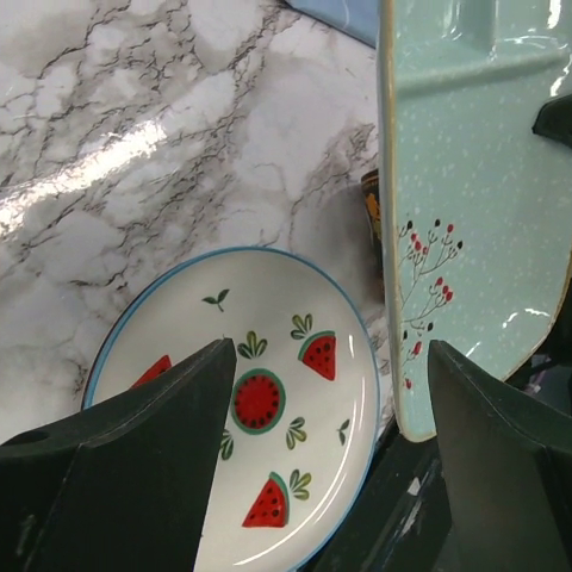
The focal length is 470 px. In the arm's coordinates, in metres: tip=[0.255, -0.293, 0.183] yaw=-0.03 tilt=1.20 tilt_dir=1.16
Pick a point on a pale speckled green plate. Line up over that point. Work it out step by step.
Pale speckled green plate: at (483, 197)
Where the gripper would land: (154, 359)
Gap right in the image ≈ 0.076 m
Gap up in the image ≈ 0.067 m
Image right, in the arm's axes = (cos(yaw), sin(yaw)) = (cos(-0.03), sin(-0.03)) = (1.000, -0.030)
Image up, in the arm's axes = (-sin(yaw), cos(yaw)) = (0.030, 1.000)
Move = gap right × image right + gap up × image up = 0.076 × (1.000, -0.030) + 0.067 × (0.030, 1.000) = (0.078, 0.065) m
New position = tip + move = (0.255, -0.293) + (0.078, 0.065) = (0.333, -0.228) m
Distance to move = √(0.078² + 0.065²) = 0.102 m
Lined up to begin with (within 0.02 m)? 0.102 ≥ 0.02, so no
